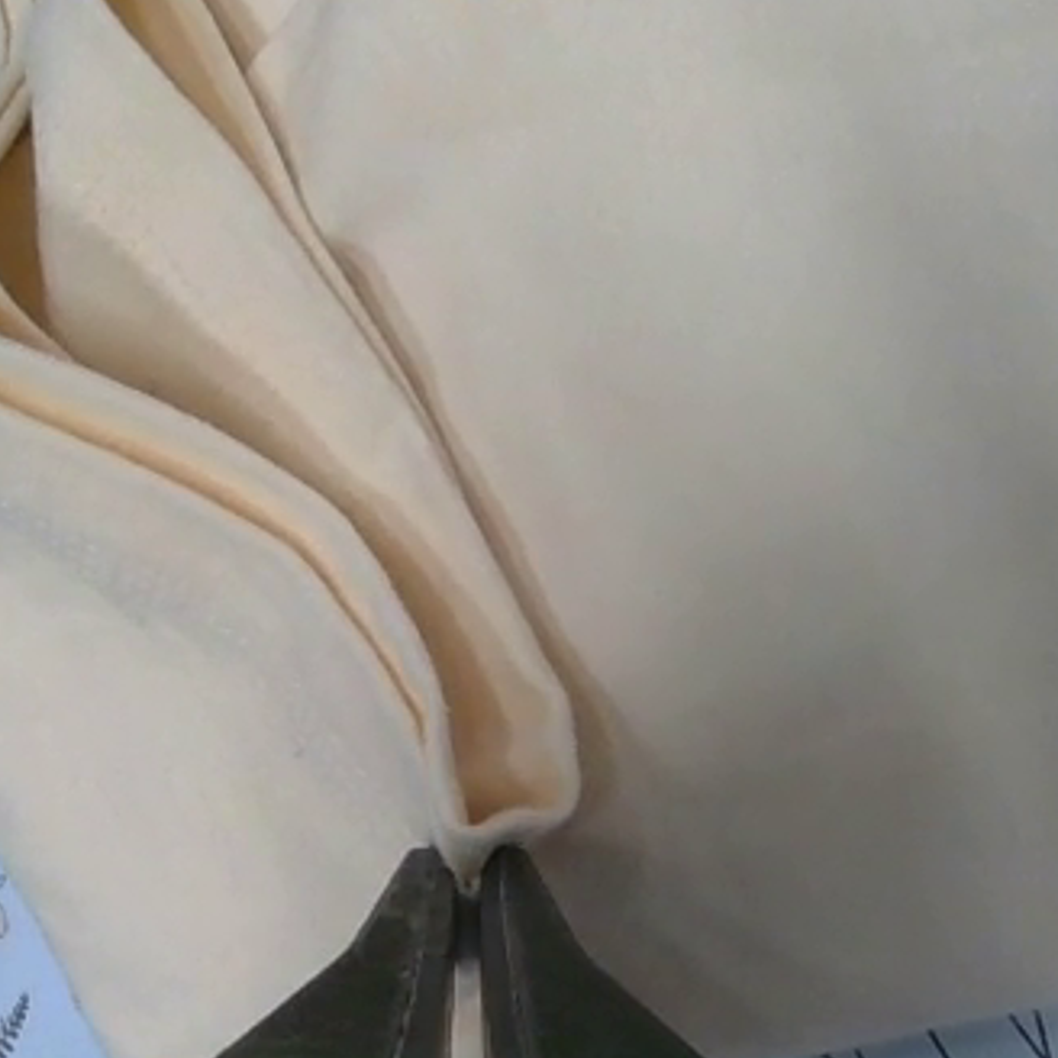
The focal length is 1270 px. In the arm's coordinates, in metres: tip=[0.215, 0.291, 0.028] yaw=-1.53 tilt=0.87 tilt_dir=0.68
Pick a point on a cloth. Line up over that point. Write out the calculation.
Cloth: at (837, 433)
Where the gripper would land: (534, 847)
Offset right in the picture ≈ 0.038 m
Offset up in the picture ≈ 0.050 m
Picture right, in the arm's axes = (cos(yaw), sin(yaw)) = (cos(-1.53), sin(-1.53)) = (0.041, -0.999)
Picture up, in the arm's axes = (-sin(yaw), cos(yaw)) = (0.999, 0.041)
Move = offset right × picture right + offset up × picture up = 0.038 × (0.041, -0.999) + 0.050 × (0.999, 0.041) = (0.052, -0.036) m
New position = tip + move = (0.215, 0.291) + (0.052, -0.036) = (0.267, 0.255) m
Distance to move = √(0.052² + (-0.036)²) = 0.063 m
Lined up before the move (within 0.02 m)? 0.063 ≥ 0.02, so no
